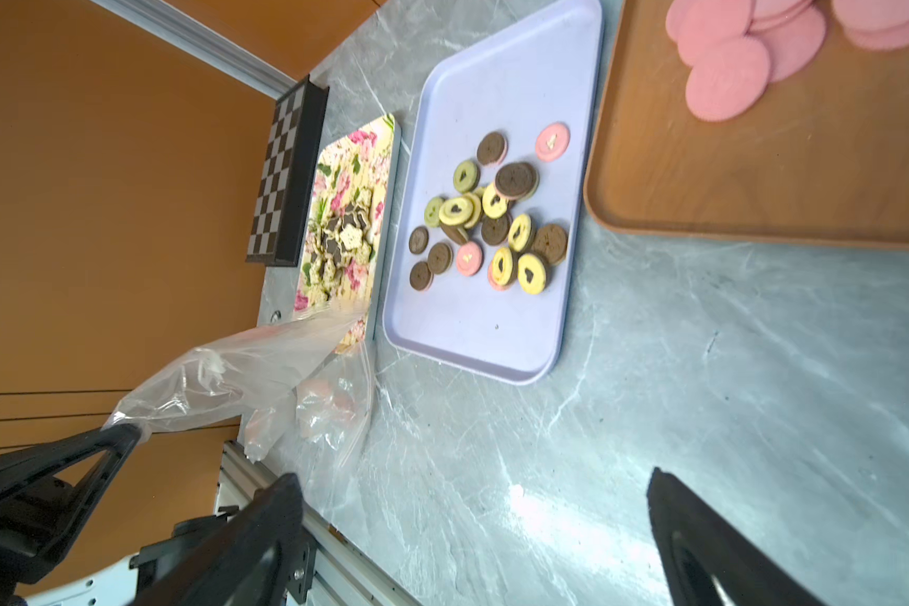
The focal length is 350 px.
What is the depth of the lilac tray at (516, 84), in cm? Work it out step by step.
Real size ≈ 31.5 cm
Opposite edges: (465, 368), (520, 21)
Size in the image = sqrt((520 - 465)^2 + (368 - 21)^2) = 351 px
Depth = focal length * real size / size in the image = 350 * 31.5 / 351 = 31.4 cm
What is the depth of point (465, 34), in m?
0.409
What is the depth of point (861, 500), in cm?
16.2
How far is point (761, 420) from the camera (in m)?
0.189
